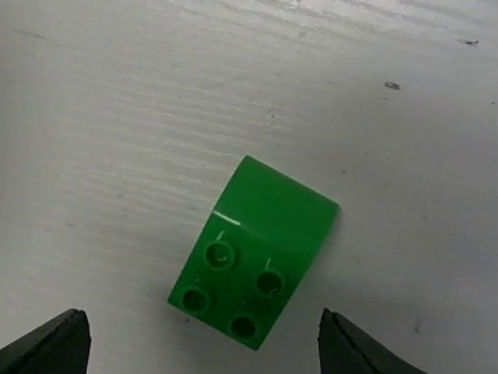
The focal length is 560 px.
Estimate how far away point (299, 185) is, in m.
0.16
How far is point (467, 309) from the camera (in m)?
0.17
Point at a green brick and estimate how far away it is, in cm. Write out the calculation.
Pixel: (265, 231)
Opposite edges: (213, 328), (293, 180)
Size in pixels = sqrt((293 - 213)^2 + (328 - 180)^2) = 168 px
Real size: about 4.9 cm
Depth = focal length * real size / size in pixels = 560 * 4.9 / 168 = 16.3 cm
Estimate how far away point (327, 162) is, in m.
0.16
